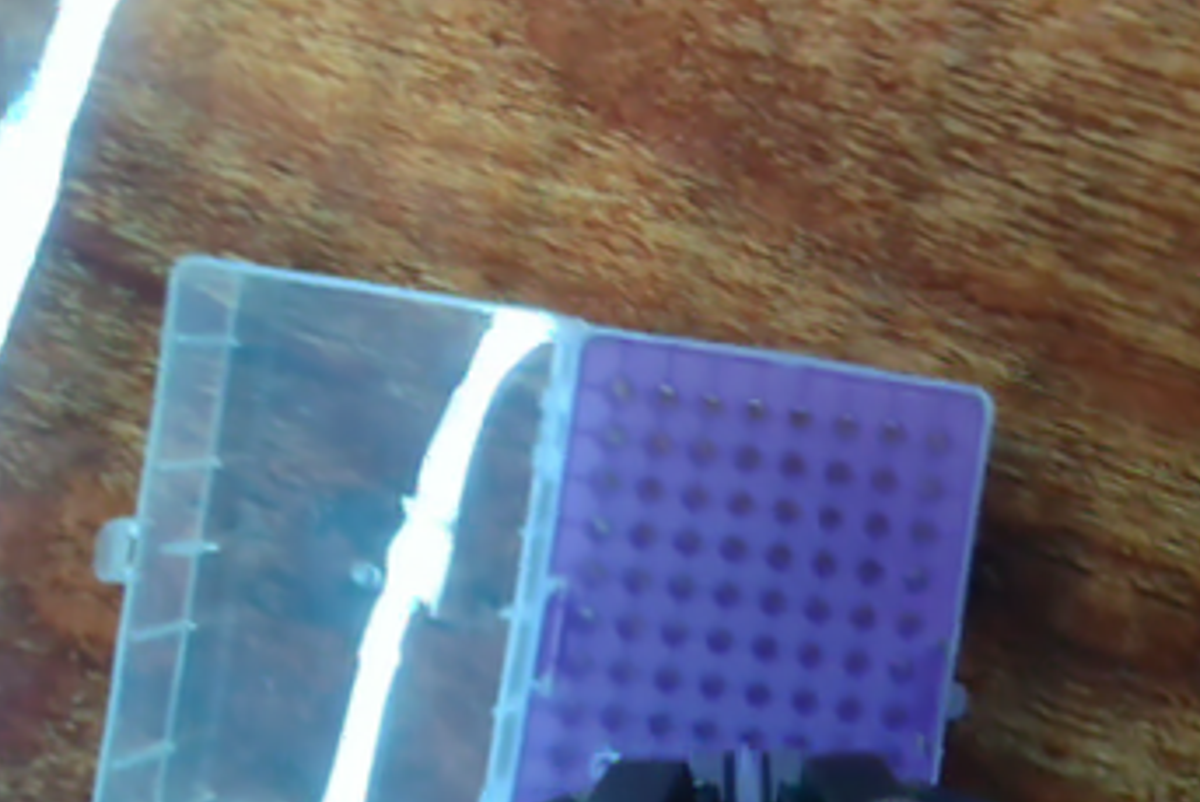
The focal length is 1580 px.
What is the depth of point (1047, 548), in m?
0.35
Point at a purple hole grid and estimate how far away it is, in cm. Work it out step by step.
Position in the image: (774, 474)
Endpoints: (550, 566), (955, 627)
Span in pixels = √((955 - 550)² + (627 - 566)²) = 410 px
Physical span ≈ 7.9 cm
Depth = focal length × physical span / span in pixels = 1580 × 7.9 / 410 = 30.4 cm
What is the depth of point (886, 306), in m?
0.35
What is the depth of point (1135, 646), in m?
0.35
